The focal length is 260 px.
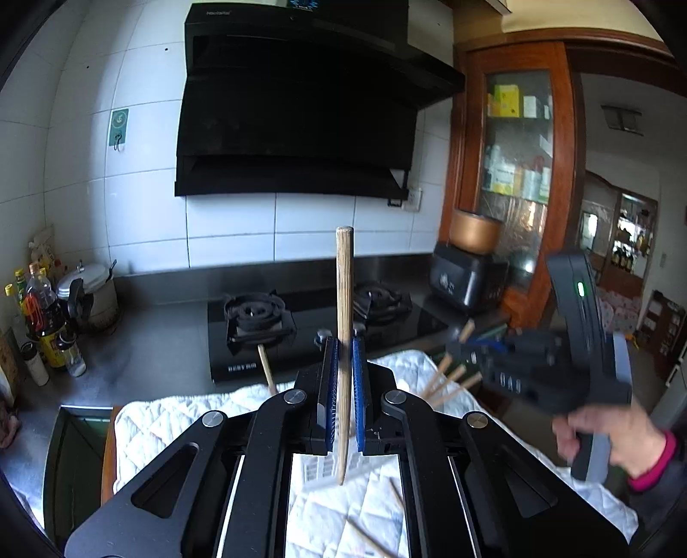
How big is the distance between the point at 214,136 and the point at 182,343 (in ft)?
2.014

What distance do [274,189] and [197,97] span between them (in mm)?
419

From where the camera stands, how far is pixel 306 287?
1.053 meters

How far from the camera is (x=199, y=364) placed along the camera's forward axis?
0.560m

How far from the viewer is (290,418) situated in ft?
0.239

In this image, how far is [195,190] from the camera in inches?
27.71

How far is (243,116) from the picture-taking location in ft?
2.178

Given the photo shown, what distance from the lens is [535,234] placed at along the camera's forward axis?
915 millimetres

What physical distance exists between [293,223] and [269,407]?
3.105 ft

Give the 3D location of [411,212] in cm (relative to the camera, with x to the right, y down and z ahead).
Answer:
(31.0, -30.8, 120.8)

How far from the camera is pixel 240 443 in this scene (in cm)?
6.3

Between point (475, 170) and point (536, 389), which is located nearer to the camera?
point (536, 389)

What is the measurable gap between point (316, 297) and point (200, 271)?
0.442 m

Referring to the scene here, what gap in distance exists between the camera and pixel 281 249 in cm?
98.8

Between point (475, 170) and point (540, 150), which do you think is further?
point (475, 170)

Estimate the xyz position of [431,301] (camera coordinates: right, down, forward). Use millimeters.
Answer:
(349, 98, 1046)

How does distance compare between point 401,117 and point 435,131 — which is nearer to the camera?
point 401,117

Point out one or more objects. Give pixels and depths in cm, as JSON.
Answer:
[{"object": "white slotted utensil holder", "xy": [326, 465], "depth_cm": 27.5}, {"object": "range hood", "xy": [299, 107], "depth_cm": 72.9}, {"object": "wooden chopstick", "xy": [345, 301], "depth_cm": 11.5}]
